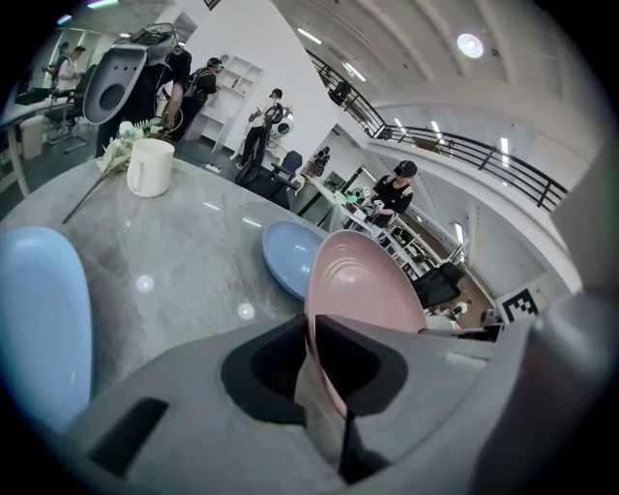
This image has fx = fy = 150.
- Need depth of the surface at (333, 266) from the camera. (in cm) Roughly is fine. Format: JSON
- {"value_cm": 16}
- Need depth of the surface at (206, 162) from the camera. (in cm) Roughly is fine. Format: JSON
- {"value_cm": 187}
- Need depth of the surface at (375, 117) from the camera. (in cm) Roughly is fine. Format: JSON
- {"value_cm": 412}
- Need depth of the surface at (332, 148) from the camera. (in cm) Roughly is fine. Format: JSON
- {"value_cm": 519}
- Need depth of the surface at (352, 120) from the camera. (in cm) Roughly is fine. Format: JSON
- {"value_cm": 390}
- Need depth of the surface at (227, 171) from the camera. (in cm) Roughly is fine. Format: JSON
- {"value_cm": 211}
